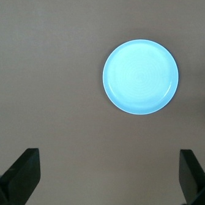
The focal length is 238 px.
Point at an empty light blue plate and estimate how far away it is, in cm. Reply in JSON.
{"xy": [141, 76], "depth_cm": 59.5}
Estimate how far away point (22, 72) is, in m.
0.60
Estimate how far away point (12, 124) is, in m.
0.62
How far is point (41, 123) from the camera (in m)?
0.62
